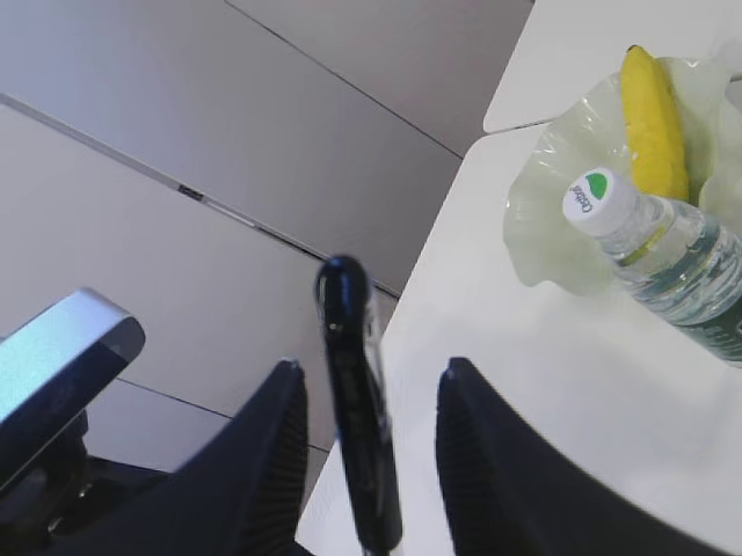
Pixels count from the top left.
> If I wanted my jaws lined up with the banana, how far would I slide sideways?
Looks like 23.8 centimeters right.
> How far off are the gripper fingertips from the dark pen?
2.5 centimeters in a straight line.
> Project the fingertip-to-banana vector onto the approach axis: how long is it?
About 35.9 centimeters, forward only.
